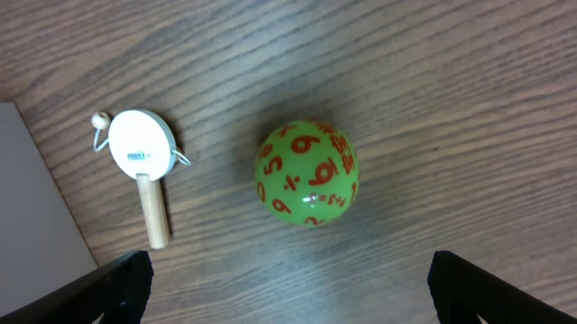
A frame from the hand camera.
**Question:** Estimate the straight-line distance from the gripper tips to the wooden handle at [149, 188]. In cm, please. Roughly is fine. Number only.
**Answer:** 15

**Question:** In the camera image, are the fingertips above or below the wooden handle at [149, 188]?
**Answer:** below

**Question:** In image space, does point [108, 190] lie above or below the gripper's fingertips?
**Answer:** above

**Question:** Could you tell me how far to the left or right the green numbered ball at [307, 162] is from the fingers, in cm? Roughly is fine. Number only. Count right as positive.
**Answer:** +1

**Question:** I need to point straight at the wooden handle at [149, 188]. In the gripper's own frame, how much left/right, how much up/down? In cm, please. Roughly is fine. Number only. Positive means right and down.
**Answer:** (-10, +3)

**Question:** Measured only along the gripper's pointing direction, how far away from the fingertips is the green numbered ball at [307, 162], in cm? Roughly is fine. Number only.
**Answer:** 7

